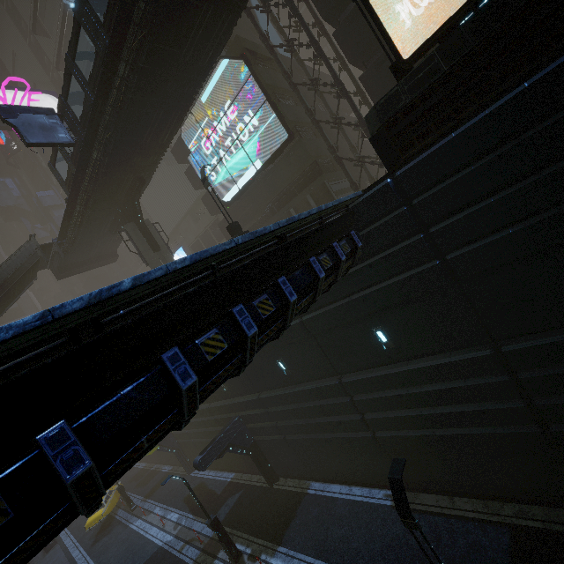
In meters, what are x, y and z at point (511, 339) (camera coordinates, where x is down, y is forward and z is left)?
(1.72, 8.38, -6.82)

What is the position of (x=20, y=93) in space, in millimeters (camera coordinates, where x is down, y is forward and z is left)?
(-25999, 38969, 36107)

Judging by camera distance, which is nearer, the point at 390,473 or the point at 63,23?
the point at 390,473

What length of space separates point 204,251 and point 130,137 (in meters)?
17.8

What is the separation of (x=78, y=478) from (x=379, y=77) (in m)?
20.8

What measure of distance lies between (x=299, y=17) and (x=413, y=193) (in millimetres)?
17581

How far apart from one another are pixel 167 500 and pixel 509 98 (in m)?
32.2

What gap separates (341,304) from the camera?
1074 centimetres

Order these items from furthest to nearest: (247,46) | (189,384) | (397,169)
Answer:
(247,46)
(397,169)
(189,384)

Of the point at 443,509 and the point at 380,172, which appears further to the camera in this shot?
the point at 380,172

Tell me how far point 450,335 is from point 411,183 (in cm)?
499

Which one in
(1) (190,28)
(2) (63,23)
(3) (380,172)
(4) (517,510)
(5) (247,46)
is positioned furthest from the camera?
(2) (63,23)

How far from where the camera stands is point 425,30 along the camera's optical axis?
14523 millimetres

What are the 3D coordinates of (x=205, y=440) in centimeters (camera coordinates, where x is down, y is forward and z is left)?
(1272, 2267, 613)

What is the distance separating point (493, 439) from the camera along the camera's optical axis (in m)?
9.43

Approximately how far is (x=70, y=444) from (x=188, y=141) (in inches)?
1098

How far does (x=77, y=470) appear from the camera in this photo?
2693 mm

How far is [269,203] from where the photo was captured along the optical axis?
82.8 ft

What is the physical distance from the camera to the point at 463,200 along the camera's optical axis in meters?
7.44

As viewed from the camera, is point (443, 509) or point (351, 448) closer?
point (443, 509)

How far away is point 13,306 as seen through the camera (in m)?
72.4

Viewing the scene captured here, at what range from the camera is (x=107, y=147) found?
16938 millimetres

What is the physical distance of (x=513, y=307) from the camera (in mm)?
7910
